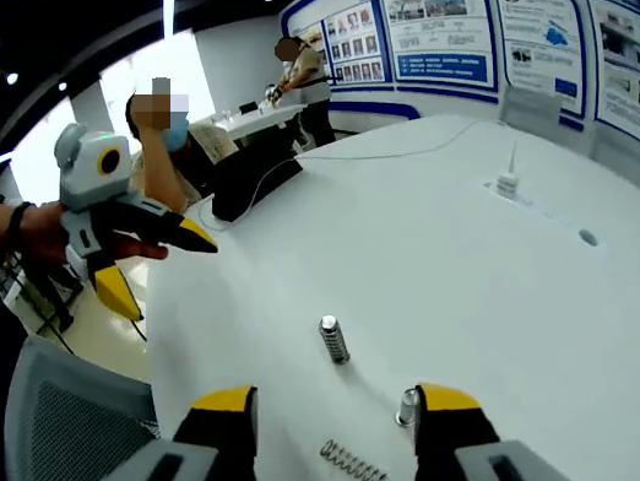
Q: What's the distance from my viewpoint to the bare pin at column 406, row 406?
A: 12.2 centimeters
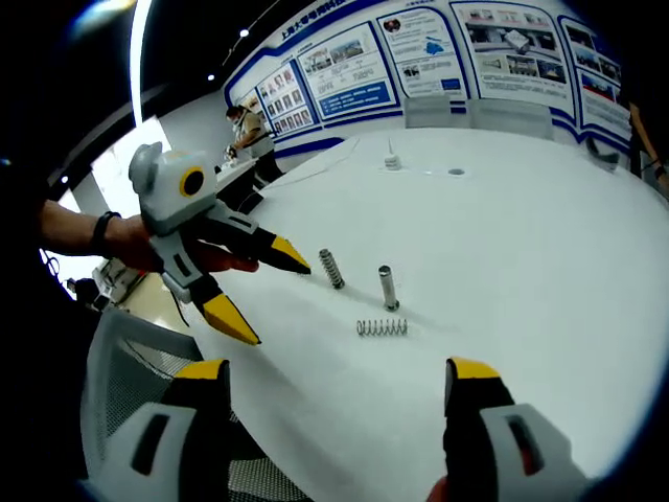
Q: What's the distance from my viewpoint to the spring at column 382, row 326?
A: 22.0 centimeters
